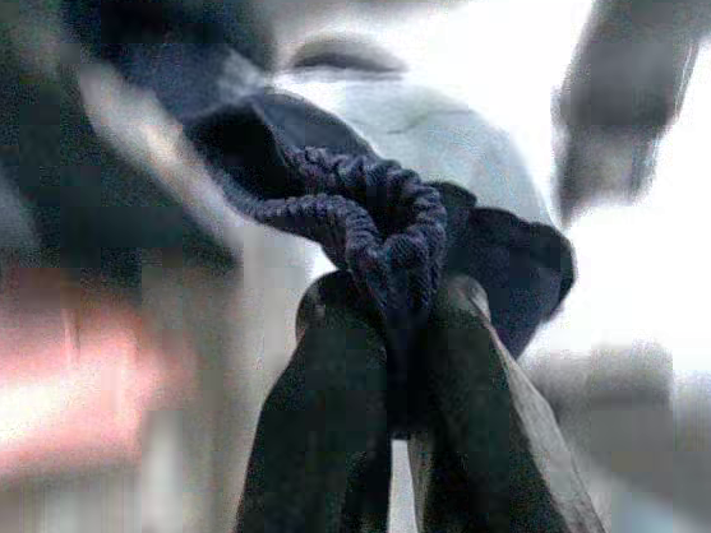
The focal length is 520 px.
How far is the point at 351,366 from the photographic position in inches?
2.52

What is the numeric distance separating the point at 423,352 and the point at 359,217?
0.023 m

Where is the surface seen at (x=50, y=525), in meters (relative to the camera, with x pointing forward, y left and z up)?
(0.841, 0.502, -0.427)

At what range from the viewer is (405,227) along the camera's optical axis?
0.273ft

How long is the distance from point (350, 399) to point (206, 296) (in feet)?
2.810

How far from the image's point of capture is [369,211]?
87 millimetres

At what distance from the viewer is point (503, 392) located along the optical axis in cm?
6.2

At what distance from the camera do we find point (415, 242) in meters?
0.071

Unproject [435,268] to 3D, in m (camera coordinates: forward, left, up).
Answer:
(0.073, -0.011, 0.000)

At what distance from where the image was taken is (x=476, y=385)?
6.3 centimetres

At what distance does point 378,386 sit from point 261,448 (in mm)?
15

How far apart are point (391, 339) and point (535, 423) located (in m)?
0.022

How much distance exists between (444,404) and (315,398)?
1.6 cm

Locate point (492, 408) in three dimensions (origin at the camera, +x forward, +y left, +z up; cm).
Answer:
(6.0, -1.6, -1.7)

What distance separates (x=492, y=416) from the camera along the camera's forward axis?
0.194 ft

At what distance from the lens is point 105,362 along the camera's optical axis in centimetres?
55.1

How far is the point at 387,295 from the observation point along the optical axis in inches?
2.78
